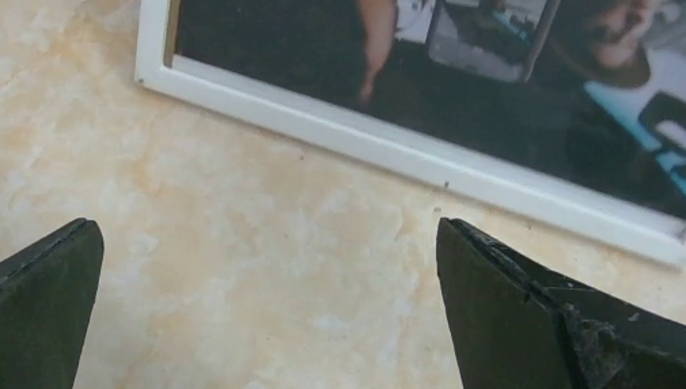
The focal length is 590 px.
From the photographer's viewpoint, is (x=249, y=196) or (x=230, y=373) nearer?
(x=230, y=373)

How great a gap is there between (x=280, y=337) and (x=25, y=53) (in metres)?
0.312

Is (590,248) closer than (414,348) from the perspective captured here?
No

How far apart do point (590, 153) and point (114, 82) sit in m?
0.360

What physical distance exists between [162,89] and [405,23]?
0.637 feet

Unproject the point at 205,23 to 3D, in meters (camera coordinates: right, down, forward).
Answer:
(-0.100, -0.124, 0.410)

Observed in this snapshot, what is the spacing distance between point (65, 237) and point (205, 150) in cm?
33.2

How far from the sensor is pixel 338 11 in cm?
38.9

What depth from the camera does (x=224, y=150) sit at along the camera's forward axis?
0.450 meters

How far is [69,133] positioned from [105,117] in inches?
1.19

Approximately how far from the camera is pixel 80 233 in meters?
0.129

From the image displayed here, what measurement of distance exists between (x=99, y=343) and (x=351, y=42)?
26.8 centimetres

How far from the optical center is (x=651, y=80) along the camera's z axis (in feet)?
1.256

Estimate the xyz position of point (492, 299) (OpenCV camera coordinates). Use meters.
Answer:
(0.028, 0.020, 0.118)

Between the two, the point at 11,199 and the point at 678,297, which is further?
the point at 678,297

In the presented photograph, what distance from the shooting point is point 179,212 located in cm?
42.8

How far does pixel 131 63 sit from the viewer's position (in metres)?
0.464

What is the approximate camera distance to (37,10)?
469mm

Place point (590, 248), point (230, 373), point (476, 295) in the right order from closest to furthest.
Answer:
point (476, 295) → point (230, 373) → point (590, 248)

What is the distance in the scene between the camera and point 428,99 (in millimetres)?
417

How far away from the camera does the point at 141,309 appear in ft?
1.315

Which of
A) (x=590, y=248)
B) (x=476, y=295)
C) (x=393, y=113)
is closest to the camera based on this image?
(x=476, y=295)

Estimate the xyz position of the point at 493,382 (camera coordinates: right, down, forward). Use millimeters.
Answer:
(28, 36, 118)
